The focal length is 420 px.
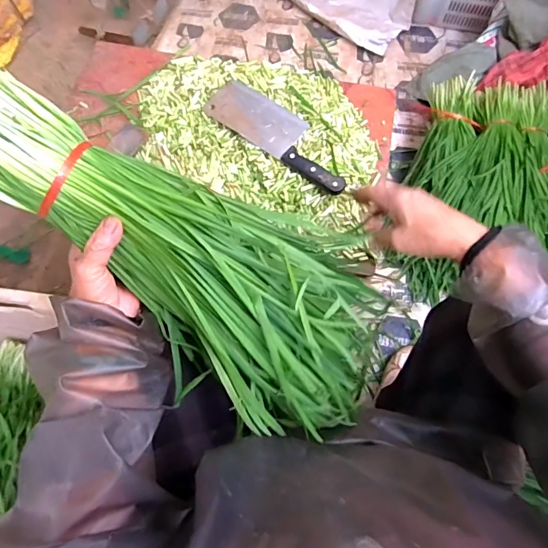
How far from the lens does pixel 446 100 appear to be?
1046 mm

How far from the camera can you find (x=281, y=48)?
131.2 centimetres

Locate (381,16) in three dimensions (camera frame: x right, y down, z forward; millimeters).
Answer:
(377, -909, 1409)

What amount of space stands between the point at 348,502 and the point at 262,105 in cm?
59.7

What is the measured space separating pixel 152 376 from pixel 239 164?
0.396 metres

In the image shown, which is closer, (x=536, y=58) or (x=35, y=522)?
(x=35, y=522)

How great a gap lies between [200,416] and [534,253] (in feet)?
1.253

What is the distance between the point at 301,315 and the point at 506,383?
0.717 ft

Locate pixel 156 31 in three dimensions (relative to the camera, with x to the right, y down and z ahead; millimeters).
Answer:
(-395, -821, 1353)

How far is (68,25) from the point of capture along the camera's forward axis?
1.426m

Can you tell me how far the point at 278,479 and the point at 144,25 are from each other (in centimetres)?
146.6

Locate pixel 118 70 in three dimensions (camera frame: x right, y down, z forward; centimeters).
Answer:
(-30.7, -40.4, 80.0)

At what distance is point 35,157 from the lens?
0.345m

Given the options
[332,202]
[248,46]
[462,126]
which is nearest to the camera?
[332,202]

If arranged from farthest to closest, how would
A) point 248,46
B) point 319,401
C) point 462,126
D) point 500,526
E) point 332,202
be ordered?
point 248,46, point 462,126, point 332,202, point 319,401, point 500,526

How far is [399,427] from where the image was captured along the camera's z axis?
20.01 inches

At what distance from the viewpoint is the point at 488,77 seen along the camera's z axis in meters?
1.172

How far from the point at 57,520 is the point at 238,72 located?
714mm

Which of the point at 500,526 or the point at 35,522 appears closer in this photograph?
the point at 500,526

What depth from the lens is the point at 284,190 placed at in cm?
67.1

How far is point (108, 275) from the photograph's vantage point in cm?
39.9

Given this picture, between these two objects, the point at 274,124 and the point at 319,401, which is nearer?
the point at 319,401

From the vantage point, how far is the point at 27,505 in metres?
0.357
